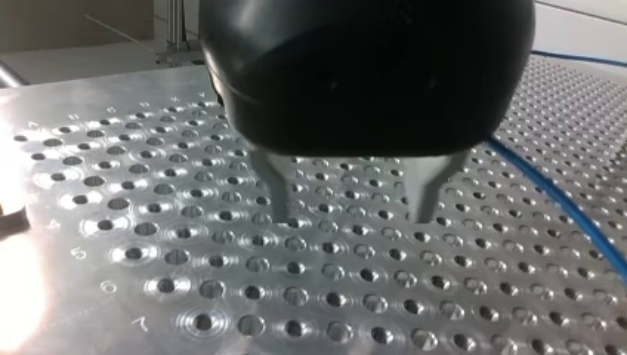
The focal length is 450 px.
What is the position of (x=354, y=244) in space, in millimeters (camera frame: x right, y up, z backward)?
(15, -22, -186)

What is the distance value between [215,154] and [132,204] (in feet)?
0.185

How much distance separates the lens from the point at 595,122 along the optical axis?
1.281 feet

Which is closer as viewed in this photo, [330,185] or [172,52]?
[330,185]

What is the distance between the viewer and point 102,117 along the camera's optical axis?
0.241 meters

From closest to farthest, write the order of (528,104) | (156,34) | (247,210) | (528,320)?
(528,320), (247,210), (528,104), (156,34)

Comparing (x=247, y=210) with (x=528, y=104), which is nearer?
(x=247, y=210)

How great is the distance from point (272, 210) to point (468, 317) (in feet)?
0.280

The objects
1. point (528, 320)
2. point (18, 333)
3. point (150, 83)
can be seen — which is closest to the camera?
point (18, 333)

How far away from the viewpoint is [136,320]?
13.6 centimetres

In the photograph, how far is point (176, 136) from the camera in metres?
0.237

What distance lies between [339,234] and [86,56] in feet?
7.735

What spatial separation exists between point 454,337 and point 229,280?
0.259ft

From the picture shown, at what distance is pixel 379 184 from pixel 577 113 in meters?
0.270

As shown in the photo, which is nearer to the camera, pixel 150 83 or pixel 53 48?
pixel 150 83

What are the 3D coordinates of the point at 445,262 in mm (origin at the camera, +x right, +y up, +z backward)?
(53, -29, -186)

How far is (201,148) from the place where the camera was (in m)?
0.231

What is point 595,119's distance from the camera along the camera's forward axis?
397 mm

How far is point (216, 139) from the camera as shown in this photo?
0.245 meters

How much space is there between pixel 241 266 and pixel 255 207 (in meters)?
0.038

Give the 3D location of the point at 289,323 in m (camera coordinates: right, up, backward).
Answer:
(-0.010, -0.042, -0.145)

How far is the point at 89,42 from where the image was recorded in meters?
2.288

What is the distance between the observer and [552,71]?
1.750ft
